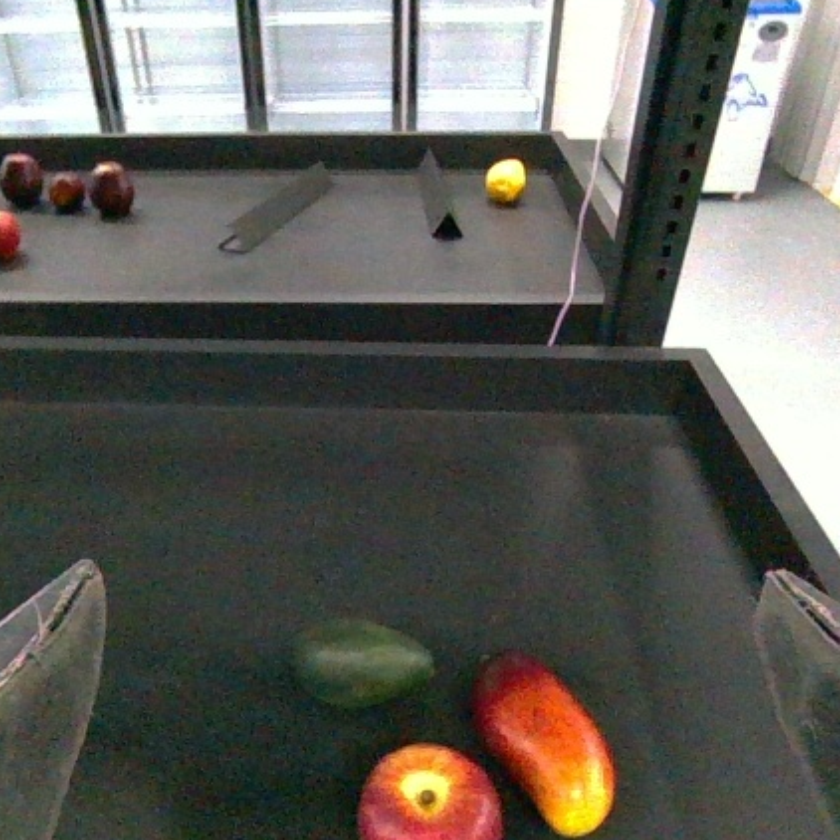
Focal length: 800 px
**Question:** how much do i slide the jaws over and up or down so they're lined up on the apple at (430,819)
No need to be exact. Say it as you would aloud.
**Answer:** right three centimetres, down thirty-three centimetres

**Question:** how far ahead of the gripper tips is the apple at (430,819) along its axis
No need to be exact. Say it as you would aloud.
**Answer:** eighteen centimetres

